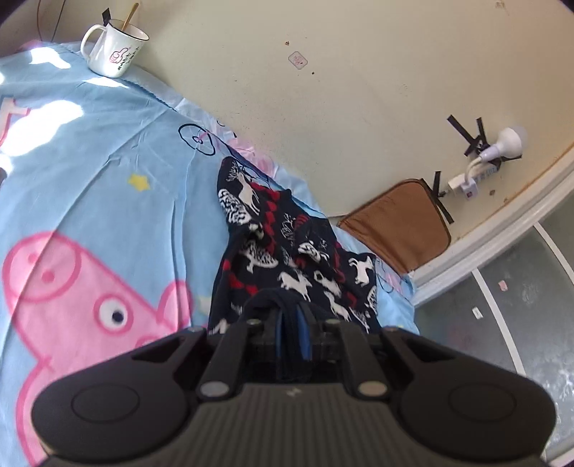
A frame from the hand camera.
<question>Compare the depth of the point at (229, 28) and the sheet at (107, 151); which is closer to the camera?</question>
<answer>the sheet at (107, 151)</answer>
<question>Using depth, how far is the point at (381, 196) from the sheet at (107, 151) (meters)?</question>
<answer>0.570 meters</answer>
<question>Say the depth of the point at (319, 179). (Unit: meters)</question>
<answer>0.592 meters</answer>
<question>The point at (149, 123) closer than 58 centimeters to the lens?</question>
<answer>yes</answer>
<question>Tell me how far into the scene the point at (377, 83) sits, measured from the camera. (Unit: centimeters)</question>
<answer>43.7 centimeters</answer>
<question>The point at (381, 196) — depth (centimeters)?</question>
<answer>61.6 centimeters</answer>
